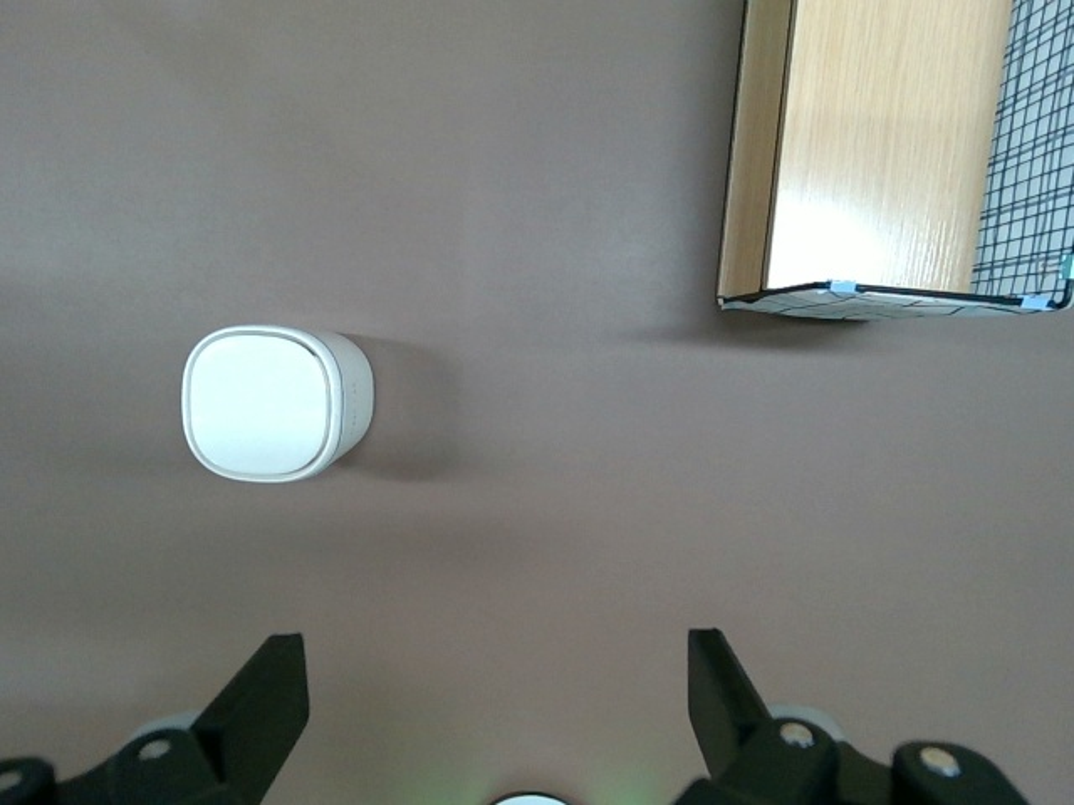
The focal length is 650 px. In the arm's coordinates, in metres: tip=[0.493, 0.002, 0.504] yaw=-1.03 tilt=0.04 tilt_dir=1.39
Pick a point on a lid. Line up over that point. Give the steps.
Lid: pixel (255, 386)
Going straight down, the gripper lands at: (552, 405)
Error right in the picture ~ -0.237 m
Error up in the picture ~ 0.035 m
Picture right, in the arm's axes = (cos(yaw), sin(yaw)) = (cos(-1.03), sin(-1.03)) = (0.515, -0.857)
Picture up, in the arm's axes = (-sin(yaw), cos(yaw)) = (0.857, 0.515)
Move = error right * picture right + error up * picture up = -0.237 * (0.515, -0.857) + 0.035 * (0.857, 0.515) = (-0.092, 0.221) m
Target = tip + move = (0.493, 0.002) + (-0.092, 0.221) = (0.401, 0.223) m
Length of the move = sqrt((-0.092)**2 + 0.221**2) = 0.239 m
Already lined up (within 0.02 m)? 0.239 >= 0.02, so no
